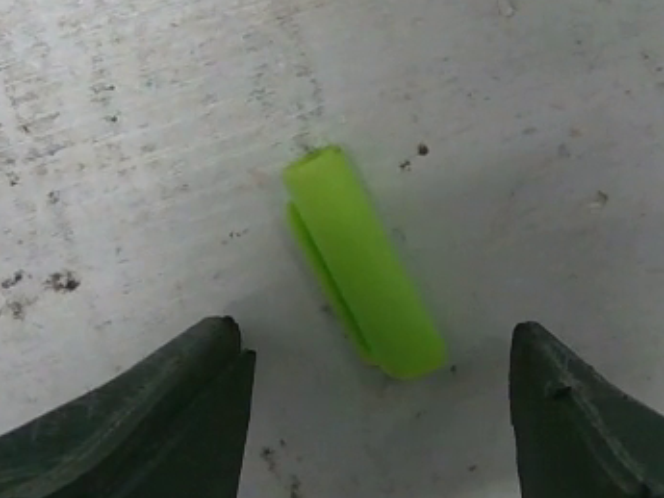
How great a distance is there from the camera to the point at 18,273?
0.497 feet

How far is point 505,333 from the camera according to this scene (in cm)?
15.2

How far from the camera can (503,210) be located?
145 mm

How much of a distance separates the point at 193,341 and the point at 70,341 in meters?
0.036

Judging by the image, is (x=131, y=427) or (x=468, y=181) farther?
(x=468, y=181)

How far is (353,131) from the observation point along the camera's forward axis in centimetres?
14.2

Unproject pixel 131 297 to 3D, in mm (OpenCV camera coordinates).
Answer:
(-35, 9, 152)

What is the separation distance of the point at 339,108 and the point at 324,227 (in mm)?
20

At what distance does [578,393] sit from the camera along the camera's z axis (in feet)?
0.334

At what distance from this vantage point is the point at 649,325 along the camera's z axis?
15.1cm

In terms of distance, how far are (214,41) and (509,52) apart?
0.160 ft

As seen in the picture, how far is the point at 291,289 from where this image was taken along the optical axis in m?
0.151

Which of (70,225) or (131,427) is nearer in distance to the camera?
(131,427)

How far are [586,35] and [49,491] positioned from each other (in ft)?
0.350

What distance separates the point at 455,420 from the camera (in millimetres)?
158

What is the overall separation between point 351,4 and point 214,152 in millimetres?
34

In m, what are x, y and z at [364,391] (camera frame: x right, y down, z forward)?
(0.006, 0.027, 0.157)

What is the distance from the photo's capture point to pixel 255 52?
0.139 metres

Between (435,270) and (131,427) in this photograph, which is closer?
(131,427)

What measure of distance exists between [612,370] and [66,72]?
11.1 cm

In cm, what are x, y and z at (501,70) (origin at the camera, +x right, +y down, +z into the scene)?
(2.9, -3.0, 13.8)
